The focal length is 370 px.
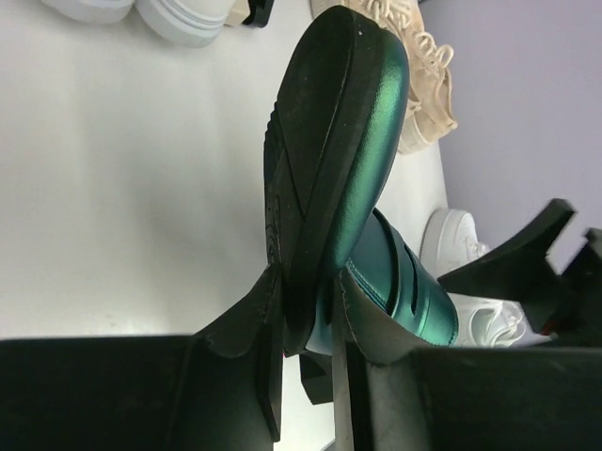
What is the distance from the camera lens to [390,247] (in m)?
0.179

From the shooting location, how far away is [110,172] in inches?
10.70

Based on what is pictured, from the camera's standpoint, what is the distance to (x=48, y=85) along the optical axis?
248mm

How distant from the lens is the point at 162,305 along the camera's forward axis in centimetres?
29.0

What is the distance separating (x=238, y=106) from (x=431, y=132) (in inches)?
12.44

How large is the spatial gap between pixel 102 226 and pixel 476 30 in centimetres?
73.8

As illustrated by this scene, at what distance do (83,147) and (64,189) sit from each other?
3.3 centimetres

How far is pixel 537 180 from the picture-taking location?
25.60 inches

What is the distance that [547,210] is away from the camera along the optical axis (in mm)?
297

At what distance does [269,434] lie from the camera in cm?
10.2

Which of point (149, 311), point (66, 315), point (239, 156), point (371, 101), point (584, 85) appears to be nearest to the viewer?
point (371, 101)

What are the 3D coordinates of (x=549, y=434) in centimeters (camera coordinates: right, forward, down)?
(1.9, 2.9, 1.7)

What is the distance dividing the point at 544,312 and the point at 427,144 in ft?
1.115

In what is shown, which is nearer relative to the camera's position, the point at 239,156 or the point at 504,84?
the point at 239,156

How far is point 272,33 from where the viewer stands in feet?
1.342

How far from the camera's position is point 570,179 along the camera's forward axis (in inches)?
24.36

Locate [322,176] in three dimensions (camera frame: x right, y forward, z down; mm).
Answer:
(5, 116, -16)

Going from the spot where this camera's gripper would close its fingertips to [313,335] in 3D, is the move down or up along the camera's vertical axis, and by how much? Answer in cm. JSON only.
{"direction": "down", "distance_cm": 2.2}

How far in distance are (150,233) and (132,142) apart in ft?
0.238

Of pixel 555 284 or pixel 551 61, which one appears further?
pixel 551 61

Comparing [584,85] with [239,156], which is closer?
[239,156]

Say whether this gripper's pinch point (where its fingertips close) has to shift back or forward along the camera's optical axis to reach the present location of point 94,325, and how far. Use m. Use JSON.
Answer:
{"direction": "forward", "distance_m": 0.105}

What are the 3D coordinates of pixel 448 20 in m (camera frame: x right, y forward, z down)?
(0.283, 0.724, -0.410)

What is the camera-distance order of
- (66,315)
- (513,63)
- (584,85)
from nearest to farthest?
(66,315) → (584,85) → (513,63)

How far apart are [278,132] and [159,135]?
193mm

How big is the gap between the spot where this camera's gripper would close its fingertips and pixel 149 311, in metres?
0.187

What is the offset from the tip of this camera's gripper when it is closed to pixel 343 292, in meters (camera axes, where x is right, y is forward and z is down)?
(0.010, -0.039, 0.001)
